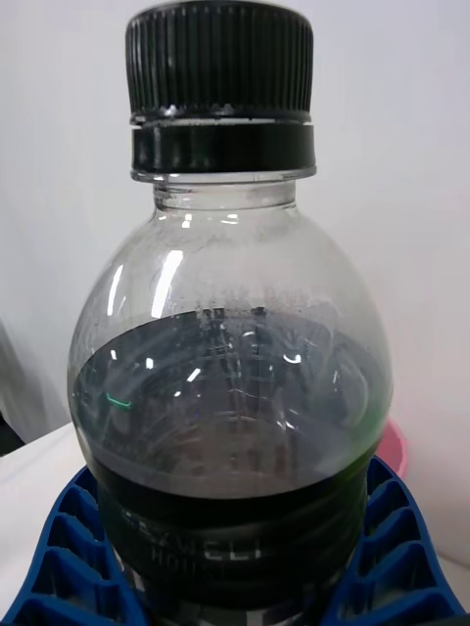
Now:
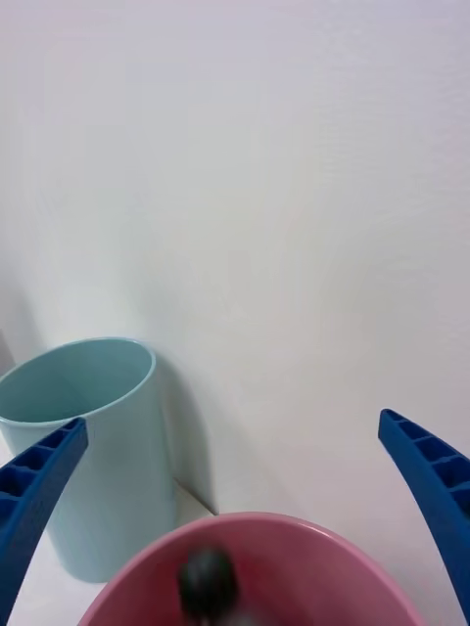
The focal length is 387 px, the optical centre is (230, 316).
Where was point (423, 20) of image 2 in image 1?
[338, 146]
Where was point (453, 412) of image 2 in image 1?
[396, 332]
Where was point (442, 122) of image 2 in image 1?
[355, 187]
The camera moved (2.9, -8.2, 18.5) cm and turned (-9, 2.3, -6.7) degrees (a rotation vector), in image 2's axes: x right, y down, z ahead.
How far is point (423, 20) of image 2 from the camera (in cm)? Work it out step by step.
Same point in image 1: (338, 146)
Lens distortion: too large to triangulate
Depth ≈ 16.8 cm
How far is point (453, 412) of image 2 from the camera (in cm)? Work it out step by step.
Same point in image 1: (396, 332)
Lens distortion: small
Corrected for the turn = (396, 332) rotated by (9, -2.3, 6.7) degrees = (379, 290)
Disparity in y = 290 - 412 = -122 px
Pixels from centre = 290 - 316 = -26 px
Depth = (focal length × move down - pixels from centre × move ahead) / disparity = (387 × (-8.2) - (-26) × 18.5) / (-122) = (-3173.4 - (-481)) / (-122) = -2692.4 / (-122) = 22.1 cm
